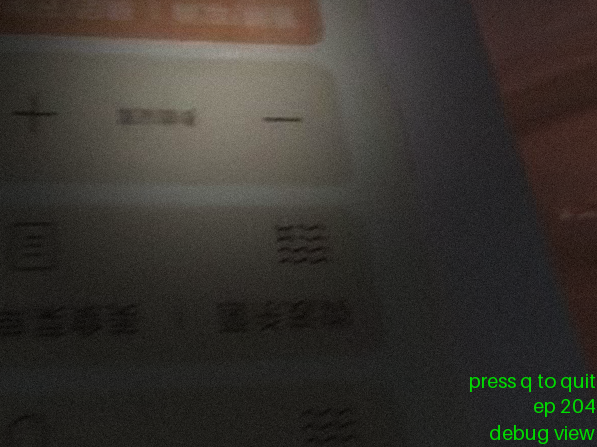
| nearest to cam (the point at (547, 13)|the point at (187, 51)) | The point at (187, 51). |
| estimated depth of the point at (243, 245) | 11.6 cm. |
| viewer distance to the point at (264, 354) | 11.0 cm. |
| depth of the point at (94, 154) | 11.4 cm. |
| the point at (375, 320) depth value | 11.7 cm. |
